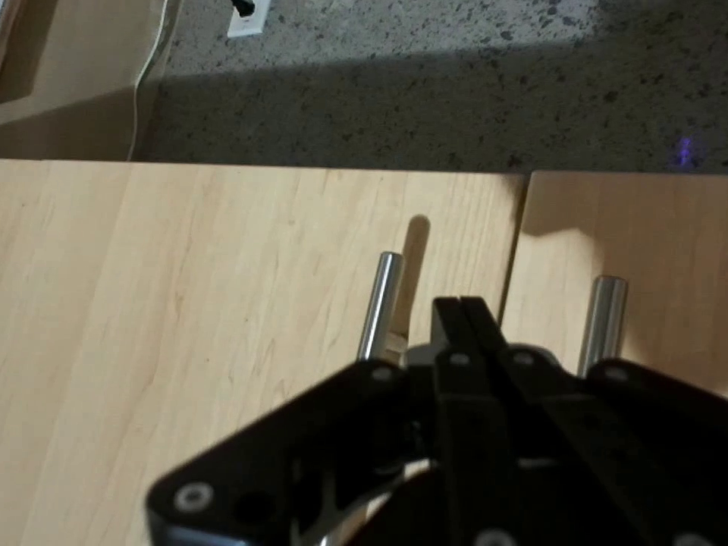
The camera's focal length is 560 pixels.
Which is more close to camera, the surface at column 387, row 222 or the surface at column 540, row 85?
The surface at column 387, row 222.
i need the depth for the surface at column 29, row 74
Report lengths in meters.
About 0.726m.
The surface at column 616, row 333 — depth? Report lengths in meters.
About 0.201m.
